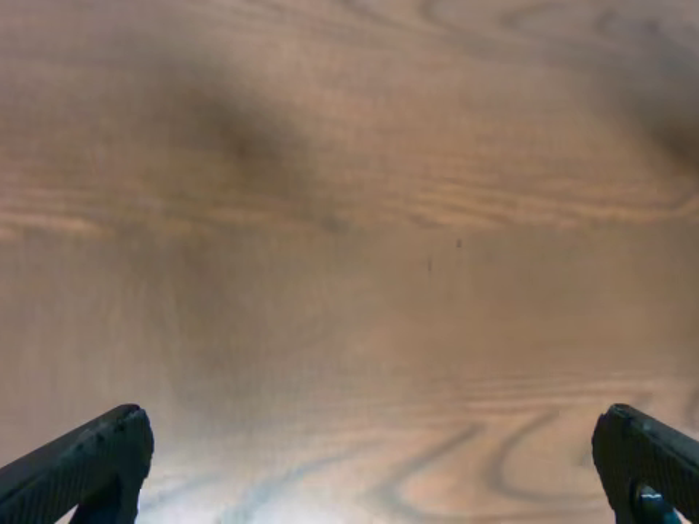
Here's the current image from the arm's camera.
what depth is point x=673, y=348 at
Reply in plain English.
The estimated depth of point x=673, y=348 from the camera is 48.1 cm.
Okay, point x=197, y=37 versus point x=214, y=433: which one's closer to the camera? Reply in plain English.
Of point x=197, y=37 and point x=214, y=433, the lower depth value goes to point x=214, y=433.
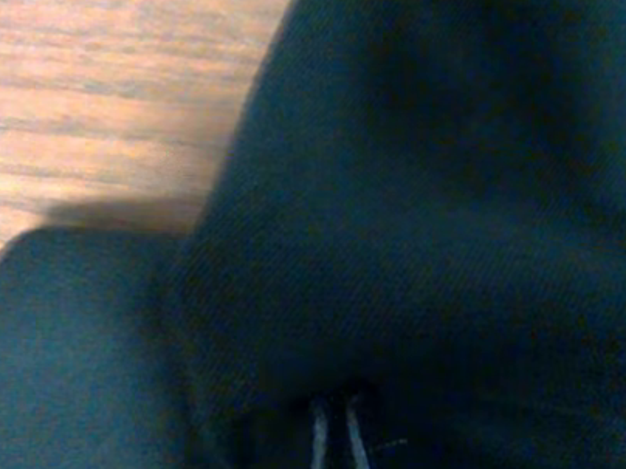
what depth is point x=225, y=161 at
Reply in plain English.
The estimated depth of point x=225, y=161 from the camera is 10.3 cm.
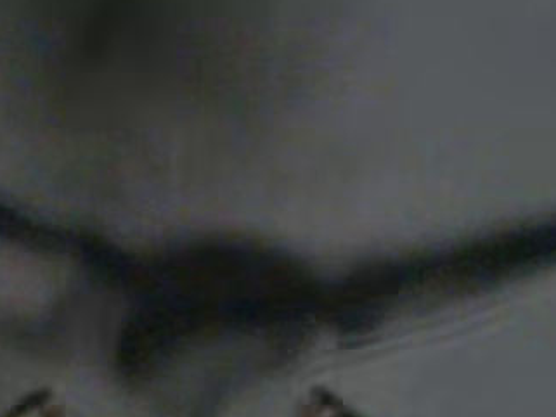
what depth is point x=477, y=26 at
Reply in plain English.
The estimated depth of point x=477, y=26 from the camera is 23.3 cm.
